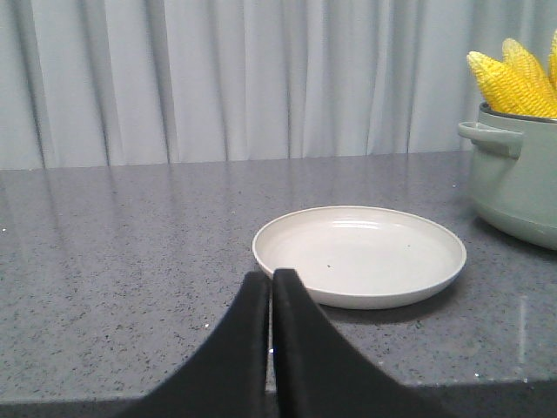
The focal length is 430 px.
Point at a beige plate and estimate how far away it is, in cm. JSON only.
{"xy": [359, 254], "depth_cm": 43.3}
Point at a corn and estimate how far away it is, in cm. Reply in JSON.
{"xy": [514, 78], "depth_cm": 45.4}
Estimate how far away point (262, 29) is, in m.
0.804
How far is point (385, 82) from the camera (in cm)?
83.0
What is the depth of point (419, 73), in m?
0.839
